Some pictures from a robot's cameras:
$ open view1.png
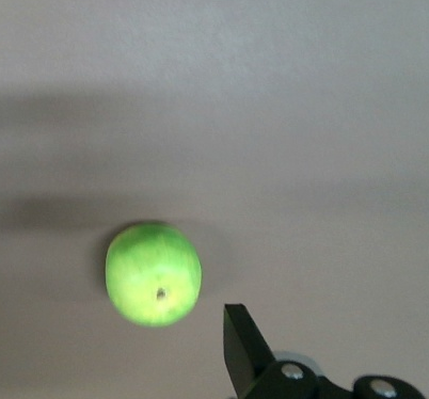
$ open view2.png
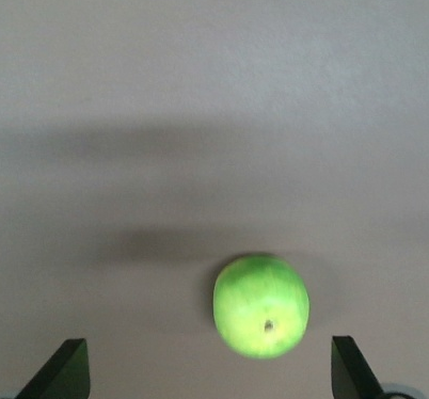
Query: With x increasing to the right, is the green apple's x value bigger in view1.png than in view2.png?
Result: No.
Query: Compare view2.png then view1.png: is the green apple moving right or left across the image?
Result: Left.
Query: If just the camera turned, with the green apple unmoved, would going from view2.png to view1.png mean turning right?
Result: Yes.
